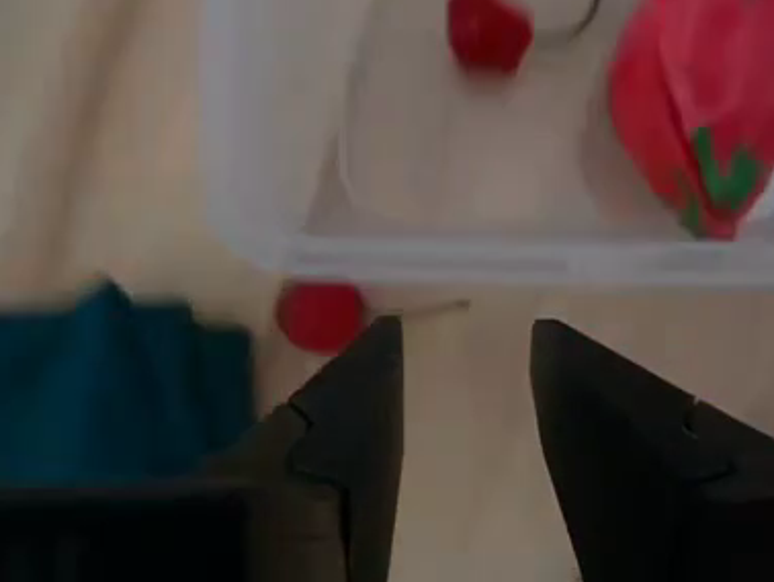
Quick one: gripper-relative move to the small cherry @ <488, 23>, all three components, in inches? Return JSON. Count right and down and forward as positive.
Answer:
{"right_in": 0.4, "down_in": -1.9, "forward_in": 3.4}
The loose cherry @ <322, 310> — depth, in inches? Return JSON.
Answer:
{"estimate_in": 7.3}
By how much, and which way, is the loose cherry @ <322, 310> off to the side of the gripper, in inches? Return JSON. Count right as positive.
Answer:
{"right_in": -1.3}
